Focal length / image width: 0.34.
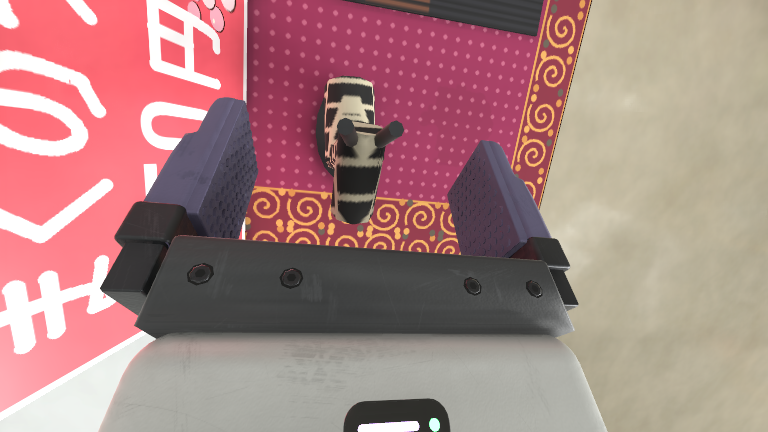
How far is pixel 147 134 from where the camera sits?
18.7 centimetres

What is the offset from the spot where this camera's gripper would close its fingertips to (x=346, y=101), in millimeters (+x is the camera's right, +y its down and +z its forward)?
(-16, -49, 59)

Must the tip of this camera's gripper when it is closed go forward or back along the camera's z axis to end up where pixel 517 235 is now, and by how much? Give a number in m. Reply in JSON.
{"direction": "back", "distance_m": 0.034}

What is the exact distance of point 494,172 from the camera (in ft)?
0.37

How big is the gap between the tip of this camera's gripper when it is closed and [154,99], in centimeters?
16.3

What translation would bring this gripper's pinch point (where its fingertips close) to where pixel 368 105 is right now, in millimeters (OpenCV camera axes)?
(-2, -49, 66)

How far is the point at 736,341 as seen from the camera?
1638mm

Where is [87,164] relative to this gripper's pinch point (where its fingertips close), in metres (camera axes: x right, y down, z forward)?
(-0.157, -0.002, 0.029)

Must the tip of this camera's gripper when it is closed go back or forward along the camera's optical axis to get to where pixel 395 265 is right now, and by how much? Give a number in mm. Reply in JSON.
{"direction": "back", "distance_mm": 59}

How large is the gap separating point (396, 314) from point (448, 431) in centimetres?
2.2

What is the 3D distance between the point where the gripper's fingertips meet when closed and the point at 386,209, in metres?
0.20

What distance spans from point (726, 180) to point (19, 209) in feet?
7.04

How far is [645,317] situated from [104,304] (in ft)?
6.68

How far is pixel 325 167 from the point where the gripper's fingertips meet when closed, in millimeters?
177

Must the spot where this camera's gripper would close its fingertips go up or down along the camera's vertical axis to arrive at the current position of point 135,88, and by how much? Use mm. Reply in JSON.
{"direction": "up", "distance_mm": 52}

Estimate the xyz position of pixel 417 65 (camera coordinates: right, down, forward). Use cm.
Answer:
(3.5, -15.7, 29.4)

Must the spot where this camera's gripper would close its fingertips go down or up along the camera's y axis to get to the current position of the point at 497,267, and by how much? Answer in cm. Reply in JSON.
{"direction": "down", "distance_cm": 4.1}

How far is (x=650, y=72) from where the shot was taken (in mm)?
1117

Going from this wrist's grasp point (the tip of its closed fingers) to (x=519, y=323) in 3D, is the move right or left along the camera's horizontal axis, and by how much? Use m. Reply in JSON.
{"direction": "right", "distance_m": 0.041}

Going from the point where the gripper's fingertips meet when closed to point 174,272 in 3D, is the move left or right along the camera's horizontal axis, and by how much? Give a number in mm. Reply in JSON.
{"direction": "left", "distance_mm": 34}
